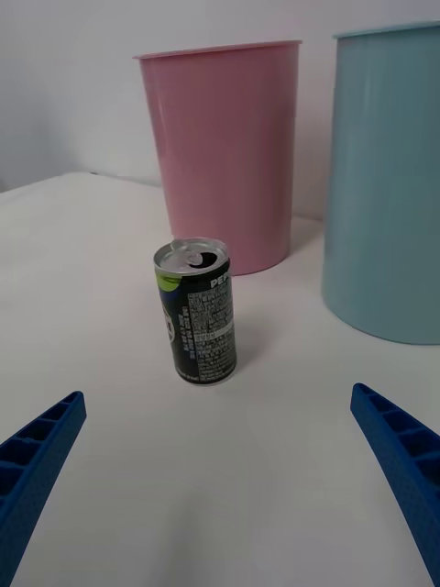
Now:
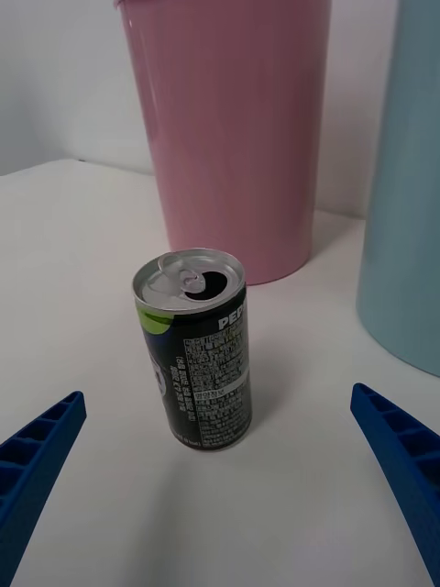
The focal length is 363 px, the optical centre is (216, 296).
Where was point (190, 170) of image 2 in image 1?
[191, 182]
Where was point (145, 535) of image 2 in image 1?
[159, 434]
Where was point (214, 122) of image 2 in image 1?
[210, 147]
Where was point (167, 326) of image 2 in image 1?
[177, 284]
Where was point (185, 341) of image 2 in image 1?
[189, 295]
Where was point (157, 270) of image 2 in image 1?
[170, 250]
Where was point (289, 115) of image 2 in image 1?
[267, 141]
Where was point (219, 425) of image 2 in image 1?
[212, 362]
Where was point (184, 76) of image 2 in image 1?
[188, 114]
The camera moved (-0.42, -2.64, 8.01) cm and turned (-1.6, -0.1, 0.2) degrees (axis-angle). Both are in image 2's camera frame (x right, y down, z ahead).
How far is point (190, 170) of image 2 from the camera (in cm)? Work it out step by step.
Match in image 1: (191, 182)
Lens distortion: small
With the camera's turn undone = (191, 182) rotated by (1.6, 0.1, -0.2) degrees = (191, 171)
Parallax in x = 191 − 190 = 1 px, too small to triangulate
Estimated depth ≈ 28.3 cm
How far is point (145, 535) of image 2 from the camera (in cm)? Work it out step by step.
Match in image 1: (159, 434)
Lens distortion: small
With the camera's turn undone = (159, 434) rotated by (1.6, 0.1, -0.2) degrees = (161, 423)
Parallax in y = 423 − 535 = -112 px
Pixels from centre = 423 − 296 = 127 px
Depth = (focal length × move down − pixels from centre × move ahead) ÷ parallax = (363 × (-2.64) − 127 × 8.01) ÷ (-112) = (-958.32 − 1017.27) ÷ (-112) = -1975.59 ÷ (-112) = 17.6 cm
